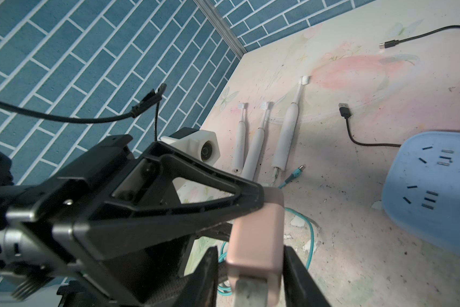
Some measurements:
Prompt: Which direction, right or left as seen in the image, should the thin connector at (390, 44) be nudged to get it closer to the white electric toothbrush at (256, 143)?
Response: left

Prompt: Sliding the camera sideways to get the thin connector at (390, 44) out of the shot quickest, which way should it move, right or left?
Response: left

